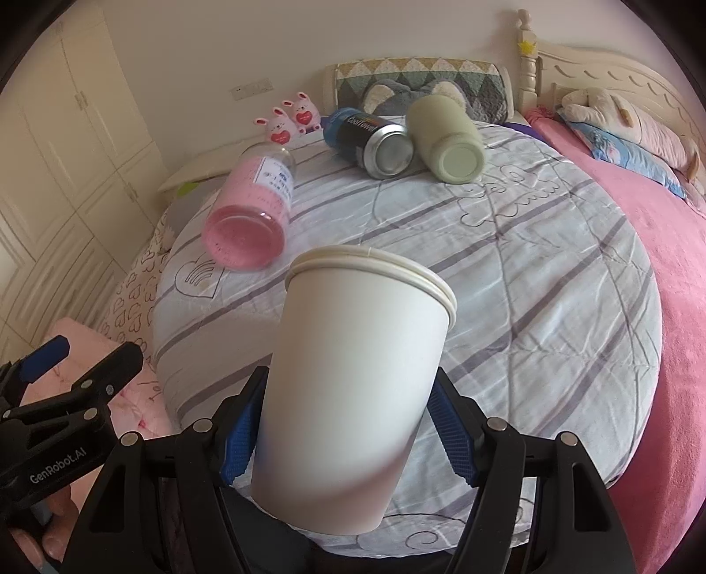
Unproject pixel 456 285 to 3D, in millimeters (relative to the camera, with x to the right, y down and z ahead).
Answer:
(72, -12, 170)

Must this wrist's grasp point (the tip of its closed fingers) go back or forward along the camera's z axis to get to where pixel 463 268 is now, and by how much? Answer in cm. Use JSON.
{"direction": "forward", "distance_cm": 4.8}

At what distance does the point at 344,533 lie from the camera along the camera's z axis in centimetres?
6.6

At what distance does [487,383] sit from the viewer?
127 millimetres

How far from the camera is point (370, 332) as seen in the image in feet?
0.262

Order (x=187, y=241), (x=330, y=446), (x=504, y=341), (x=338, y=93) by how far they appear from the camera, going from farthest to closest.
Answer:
(x=338, y=93) → (x=187, y=241) → (x=504, y=341) → (x=330, y=446)

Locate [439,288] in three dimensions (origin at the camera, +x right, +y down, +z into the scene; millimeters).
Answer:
(31, -5, 90)

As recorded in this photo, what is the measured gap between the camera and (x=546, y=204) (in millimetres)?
203

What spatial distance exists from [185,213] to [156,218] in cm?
87.8

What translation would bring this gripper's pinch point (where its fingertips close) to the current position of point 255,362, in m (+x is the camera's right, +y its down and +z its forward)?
(-0.059, 0.001, 0.034)

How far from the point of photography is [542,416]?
4.24 inches

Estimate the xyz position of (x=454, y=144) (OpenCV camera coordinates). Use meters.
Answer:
(0.099, -0.146, 0.207)

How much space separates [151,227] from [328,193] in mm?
1916

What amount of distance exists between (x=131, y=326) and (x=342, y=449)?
118.6 centimetres

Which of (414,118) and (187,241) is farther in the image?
(187,241)

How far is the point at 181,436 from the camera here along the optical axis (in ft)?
0.207

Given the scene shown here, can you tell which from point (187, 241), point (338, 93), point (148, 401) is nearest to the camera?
point (187, 241)

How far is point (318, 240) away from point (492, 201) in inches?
6.49

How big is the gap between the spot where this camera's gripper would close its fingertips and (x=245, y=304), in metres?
0.107

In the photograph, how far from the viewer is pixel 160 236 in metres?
1.182

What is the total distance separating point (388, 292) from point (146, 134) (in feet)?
7.200

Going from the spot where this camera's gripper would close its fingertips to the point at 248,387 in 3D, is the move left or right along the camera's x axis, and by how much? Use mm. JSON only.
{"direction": "left", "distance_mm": 38}

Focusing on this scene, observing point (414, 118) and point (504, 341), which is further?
point (414, 118)

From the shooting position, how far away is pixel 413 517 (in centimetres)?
9.9

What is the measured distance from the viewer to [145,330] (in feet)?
2.687

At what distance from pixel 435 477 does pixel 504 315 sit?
102mm

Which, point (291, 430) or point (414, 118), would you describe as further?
point (414, 118)
